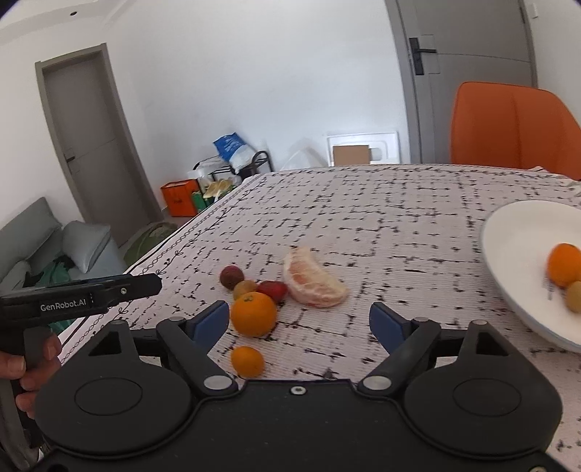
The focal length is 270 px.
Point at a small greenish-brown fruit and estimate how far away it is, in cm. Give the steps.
Location: (251, 284)
Endpoints: (232, 292), (255, 282)
Apparent size = sqrt((255 - 232)^2 + (292 - 282)^2) = 25 px
True size ≈ 2.4 cm
Depth = focal length * true size / apparent size = 270 * 2.4 / 25 = 25.9 cm
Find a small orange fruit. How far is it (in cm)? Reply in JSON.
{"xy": [247, 359], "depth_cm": 18.2}
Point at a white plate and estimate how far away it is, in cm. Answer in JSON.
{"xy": [519, 235], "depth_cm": 21.2}
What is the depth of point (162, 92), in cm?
196.7
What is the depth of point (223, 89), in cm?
179.2
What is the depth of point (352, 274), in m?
0.260
